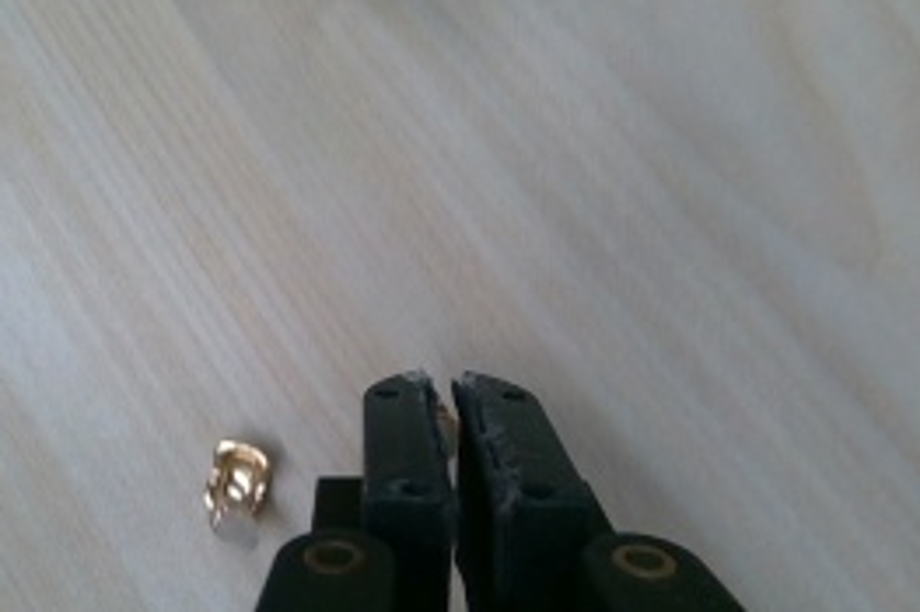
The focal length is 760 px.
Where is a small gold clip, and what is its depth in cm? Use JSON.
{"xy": [236, 484], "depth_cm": 12.4}
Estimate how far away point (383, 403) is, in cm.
9.2
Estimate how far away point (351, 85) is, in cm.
13.2
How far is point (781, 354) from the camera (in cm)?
12.5
